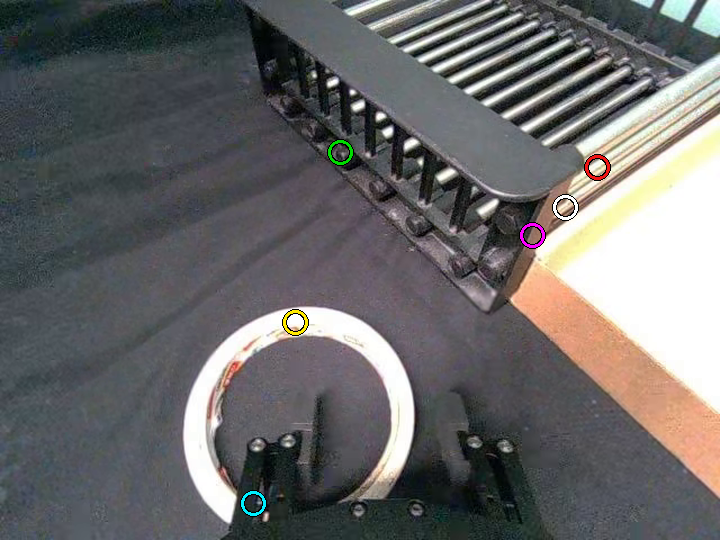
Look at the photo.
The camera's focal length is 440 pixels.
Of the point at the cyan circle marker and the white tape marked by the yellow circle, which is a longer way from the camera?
white tape marked by the yellow circle
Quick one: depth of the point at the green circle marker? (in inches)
10.2
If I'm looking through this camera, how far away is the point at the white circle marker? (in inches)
7.2
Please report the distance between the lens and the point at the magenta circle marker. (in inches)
6.3
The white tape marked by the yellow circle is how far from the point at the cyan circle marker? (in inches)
3.2
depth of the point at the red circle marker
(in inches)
6.9
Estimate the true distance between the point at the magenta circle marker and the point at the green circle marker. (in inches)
5.4
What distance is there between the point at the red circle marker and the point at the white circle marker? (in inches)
0.8
